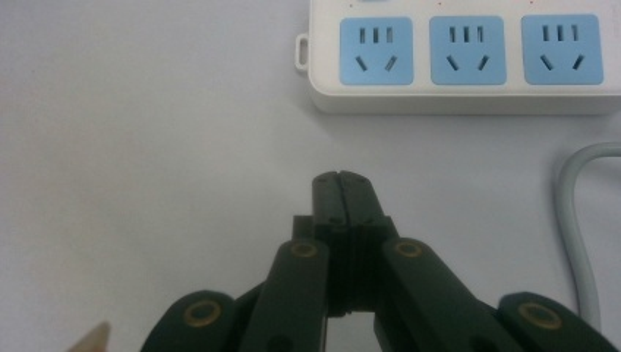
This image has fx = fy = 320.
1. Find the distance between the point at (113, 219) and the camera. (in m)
approx. 0.179 meters
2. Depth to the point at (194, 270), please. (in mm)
approx. 173 millimeters
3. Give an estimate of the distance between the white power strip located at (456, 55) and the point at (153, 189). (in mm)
approx. 173 millimeters
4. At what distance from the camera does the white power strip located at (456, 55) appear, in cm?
approx. 14.8 centimeters
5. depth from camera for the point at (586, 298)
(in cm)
approx. 15.8 centimeters
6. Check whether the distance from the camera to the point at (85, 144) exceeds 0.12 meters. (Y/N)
Y
